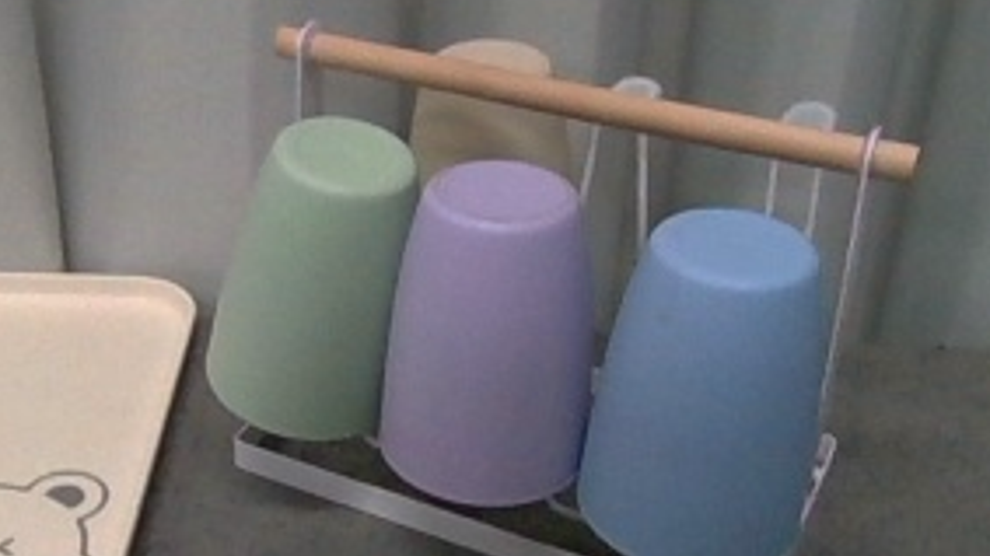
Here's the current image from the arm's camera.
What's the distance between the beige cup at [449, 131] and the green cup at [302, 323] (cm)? 12.1 centimeters
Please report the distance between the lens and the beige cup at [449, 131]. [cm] 57.8 centimeters
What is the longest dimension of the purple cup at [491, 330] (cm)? 12.3 centimeters
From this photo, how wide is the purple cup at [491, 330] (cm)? 7.0 centimeters
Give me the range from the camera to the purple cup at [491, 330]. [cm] 46.7 centimeters
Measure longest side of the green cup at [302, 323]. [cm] 12.1 centimeters
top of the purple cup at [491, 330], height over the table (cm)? 16.2 centimeters
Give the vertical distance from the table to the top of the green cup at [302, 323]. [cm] 16.3 centimeters
